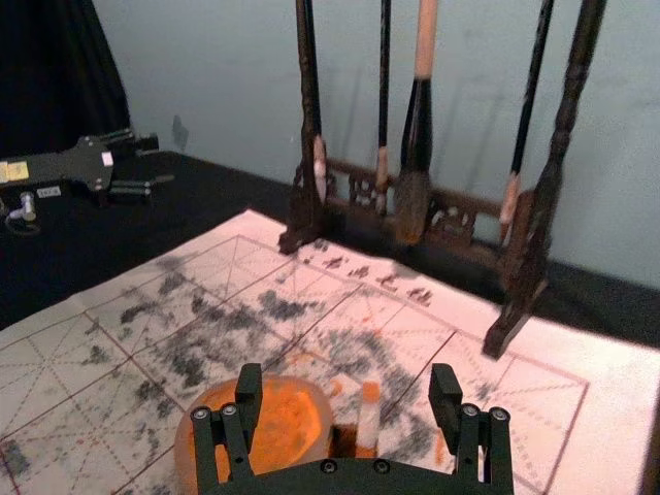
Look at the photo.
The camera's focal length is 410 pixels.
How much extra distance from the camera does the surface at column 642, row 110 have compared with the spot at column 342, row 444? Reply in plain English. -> How much farther the surface at column 642, row 110 is than the spot at column 342, row 444 from the camera: 102 mm.
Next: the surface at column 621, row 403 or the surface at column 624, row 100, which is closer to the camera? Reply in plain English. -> Of the surface at column 624, row 100 and the surface at column 621, row 403, the one nearer the lens is the surface at column 621, row 403.
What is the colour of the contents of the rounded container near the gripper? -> The contents of the container are orange.
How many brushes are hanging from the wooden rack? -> There are four brushes hanging from the rack.
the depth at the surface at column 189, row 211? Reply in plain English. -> In camera coordinates, the surface at column 189, row 211 has a depth of 595 mm.
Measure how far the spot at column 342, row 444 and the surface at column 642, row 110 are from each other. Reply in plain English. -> The Euclidean distance from the spot at column 342, row 444 to the surface at column 642, row 110 measures 354 mm.
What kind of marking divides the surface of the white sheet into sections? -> A grid of straight lines
